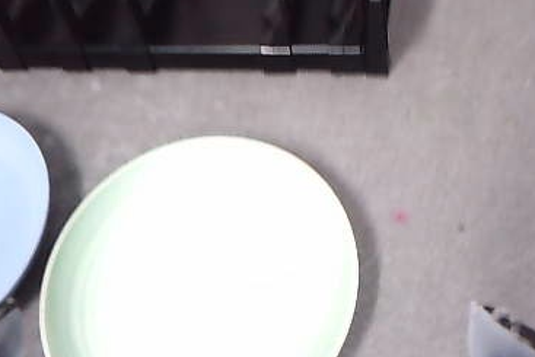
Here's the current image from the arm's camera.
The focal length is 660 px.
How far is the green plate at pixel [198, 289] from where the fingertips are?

Around 0.295 meters to the green plate at pixel [198, 289].

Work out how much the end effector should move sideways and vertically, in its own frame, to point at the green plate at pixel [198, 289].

The alignment correction needed for the green plate at pixel [198, 289] in the gripper's own frame is 0.039 meters to the left and 0.139 meters down.

